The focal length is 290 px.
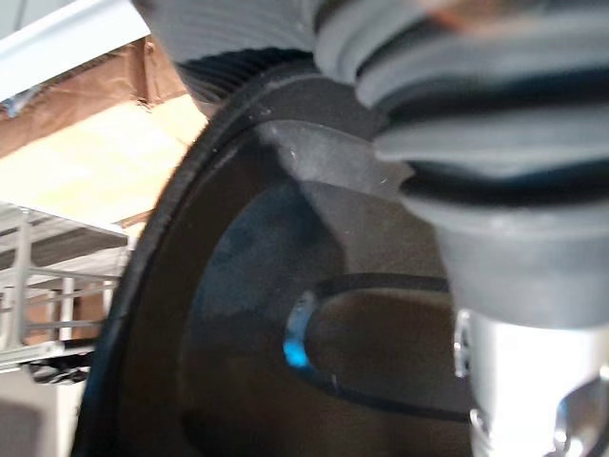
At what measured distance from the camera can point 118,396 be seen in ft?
0.236

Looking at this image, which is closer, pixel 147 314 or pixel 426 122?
pixel 426 122

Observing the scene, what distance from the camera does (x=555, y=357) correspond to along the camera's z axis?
0.193ft

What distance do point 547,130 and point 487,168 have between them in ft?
0.035

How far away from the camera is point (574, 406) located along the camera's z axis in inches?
2.50

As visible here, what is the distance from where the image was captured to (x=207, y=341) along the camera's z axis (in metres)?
0.097

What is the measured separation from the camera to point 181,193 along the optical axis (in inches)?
2.99

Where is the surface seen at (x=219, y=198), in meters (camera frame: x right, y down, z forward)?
(-0.031, -0.013, 0.096)

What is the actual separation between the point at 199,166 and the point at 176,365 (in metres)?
0.060

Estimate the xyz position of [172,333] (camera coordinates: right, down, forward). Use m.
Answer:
(-0.042, 0.029, 0.087)

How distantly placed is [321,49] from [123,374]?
0.093m

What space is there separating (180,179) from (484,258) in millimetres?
74

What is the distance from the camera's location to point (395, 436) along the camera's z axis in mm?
112

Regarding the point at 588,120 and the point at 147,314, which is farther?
the point at 147,314

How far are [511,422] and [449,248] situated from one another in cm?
4.8

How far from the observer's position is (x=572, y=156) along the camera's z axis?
0.149 ft

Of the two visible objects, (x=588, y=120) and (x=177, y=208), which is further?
(x=177, y=208)

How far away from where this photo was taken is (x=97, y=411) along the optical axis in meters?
0.066

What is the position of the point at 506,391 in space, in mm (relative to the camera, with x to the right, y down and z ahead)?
(46, 36, 68)

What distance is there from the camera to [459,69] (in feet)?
0.169

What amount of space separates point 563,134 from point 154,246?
0.280ft
